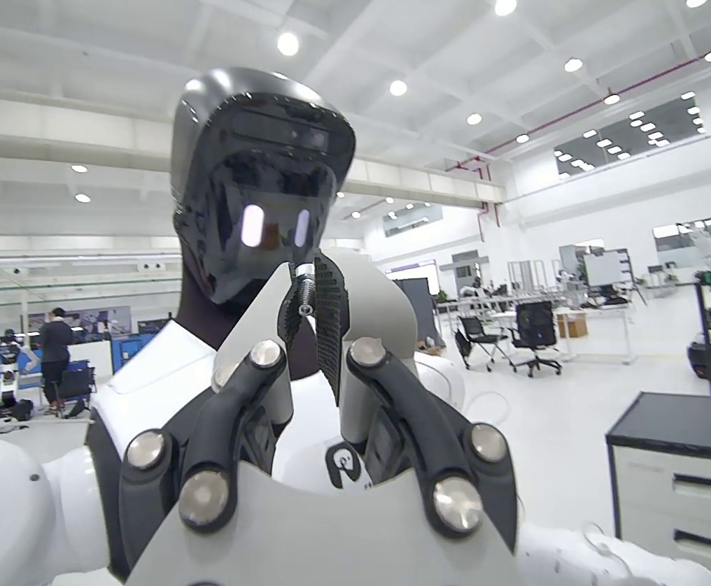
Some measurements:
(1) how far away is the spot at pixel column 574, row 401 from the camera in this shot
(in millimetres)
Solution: 3193 millimetres
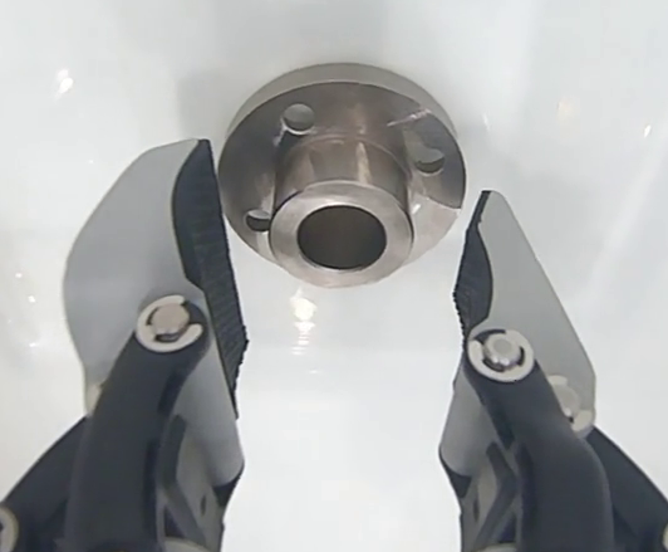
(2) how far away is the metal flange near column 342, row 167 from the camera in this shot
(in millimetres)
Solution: 117 millimetres
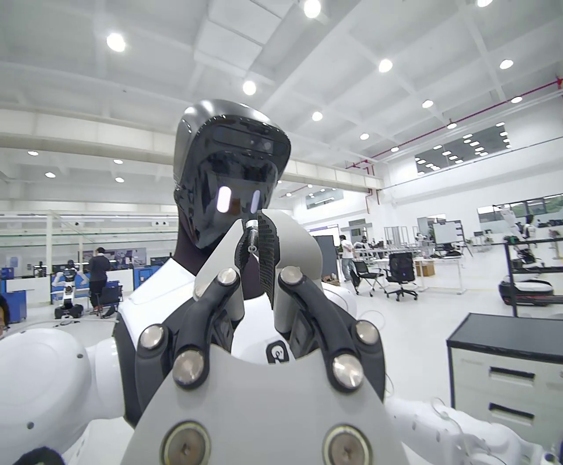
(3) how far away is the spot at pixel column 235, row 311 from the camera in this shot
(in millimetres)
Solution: 90 millimetres
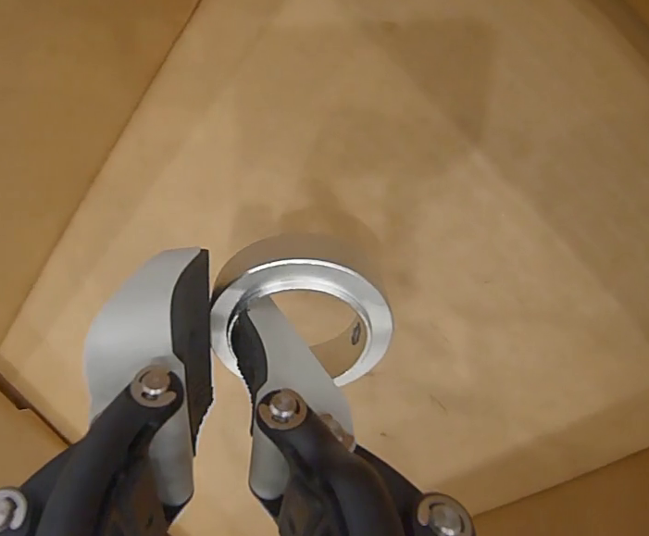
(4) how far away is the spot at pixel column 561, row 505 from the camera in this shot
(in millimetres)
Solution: 164 millimetres
